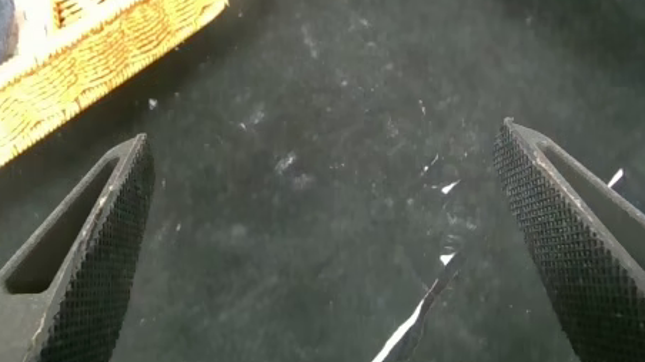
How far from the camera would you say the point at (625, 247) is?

86 mm.

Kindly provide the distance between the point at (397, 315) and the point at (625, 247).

199 mm.

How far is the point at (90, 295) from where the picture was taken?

79 mm.

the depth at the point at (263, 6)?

315 mm.

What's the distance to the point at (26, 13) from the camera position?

239 mm.

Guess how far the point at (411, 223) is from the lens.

293 mm.

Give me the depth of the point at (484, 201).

310 mm.

